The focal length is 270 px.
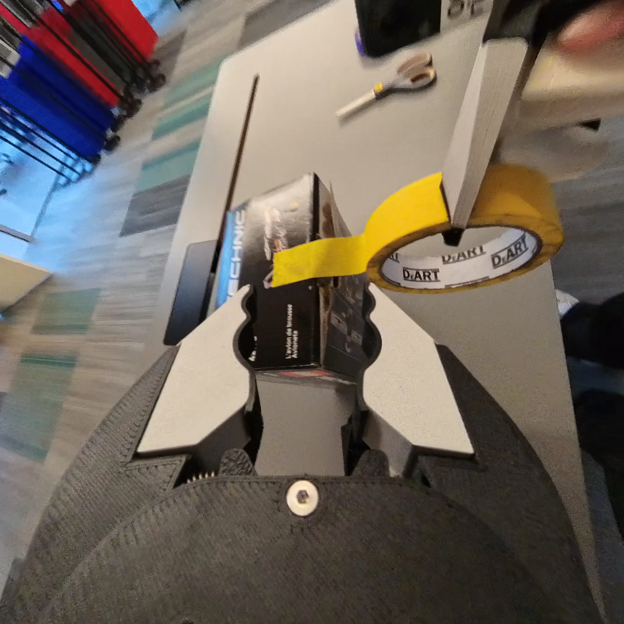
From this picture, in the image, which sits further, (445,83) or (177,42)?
(177,42)

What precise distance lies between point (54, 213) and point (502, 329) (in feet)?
14.44

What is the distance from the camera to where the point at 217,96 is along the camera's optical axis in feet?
2.73

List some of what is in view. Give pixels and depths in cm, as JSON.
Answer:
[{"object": "roll", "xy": [512, 204], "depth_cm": 10.8}, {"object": "grey table", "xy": [516, 364], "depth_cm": 33.2}, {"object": "box", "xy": [289, 232], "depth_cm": 18.9}, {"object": "strip", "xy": [320, 263], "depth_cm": 17.0}]

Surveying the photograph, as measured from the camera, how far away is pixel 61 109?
2.75 m

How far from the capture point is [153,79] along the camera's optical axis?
295.5 cm

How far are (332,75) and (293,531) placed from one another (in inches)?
33.07

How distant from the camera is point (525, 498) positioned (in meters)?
0.05

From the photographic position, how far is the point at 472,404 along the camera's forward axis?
0.236ft

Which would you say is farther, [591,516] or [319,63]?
[591,516]

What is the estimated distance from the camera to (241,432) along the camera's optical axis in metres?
0.07

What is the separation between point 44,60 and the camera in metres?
2.58

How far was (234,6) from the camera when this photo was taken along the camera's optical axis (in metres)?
2.77

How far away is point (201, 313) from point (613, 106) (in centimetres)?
60.1

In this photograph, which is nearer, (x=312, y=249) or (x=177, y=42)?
(x=312, y=249)

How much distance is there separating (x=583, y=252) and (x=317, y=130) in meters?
1.02

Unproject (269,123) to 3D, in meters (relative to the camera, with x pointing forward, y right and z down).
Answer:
(0.682, -0.108, -0.477)

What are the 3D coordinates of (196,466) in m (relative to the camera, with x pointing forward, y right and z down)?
(0.064, -0.027, 0.037)
